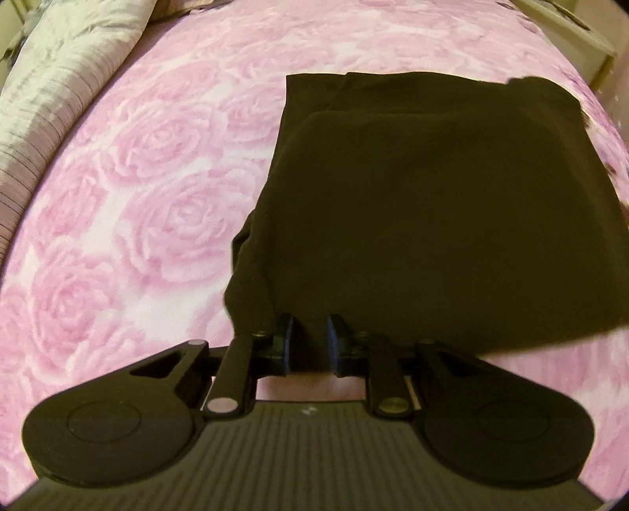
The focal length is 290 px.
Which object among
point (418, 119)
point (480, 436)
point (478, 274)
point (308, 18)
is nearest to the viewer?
point (480, 436)

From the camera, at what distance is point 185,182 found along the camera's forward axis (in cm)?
23.9

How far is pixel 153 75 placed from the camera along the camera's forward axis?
1.138 ft

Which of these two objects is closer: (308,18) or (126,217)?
(126,217)

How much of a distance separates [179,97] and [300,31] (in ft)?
0.69

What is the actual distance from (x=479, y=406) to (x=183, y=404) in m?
0.07

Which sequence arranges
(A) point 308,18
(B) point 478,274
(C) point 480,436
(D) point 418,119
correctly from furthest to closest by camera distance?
(A) point 308,18 > (D) point 418,119 > (B) point 478,274 > (C) point 480,436

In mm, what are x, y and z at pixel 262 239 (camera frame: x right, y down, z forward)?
(-30, -10, 171)

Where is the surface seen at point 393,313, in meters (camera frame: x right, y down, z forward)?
(0.045, 0.032, 0.156)

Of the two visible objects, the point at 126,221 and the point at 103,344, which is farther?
the point at 126,221

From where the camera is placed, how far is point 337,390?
0.15m

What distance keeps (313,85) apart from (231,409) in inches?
10.58

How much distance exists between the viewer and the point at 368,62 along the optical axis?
28.4cm

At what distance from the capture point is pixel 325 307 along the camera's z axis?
6.25 inches

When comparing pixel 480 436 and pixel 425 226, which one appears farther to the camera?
pixel 425 226

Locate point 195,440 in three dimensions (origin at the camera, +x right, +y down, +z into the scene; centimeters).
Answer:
(-2.5, 3.9, 4.9)

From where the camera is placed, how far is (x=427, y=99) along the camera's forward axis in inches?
8.51

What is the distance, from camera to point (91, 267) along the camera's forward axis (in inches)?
8.52

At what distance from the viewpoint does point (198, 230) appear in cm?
21.6

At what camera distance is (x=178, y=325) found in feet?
0.60

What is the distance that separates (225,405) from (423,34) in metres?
0.48

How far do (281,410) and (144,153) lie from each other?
30.8 centimetres

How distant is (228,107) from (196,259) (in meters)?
0.18
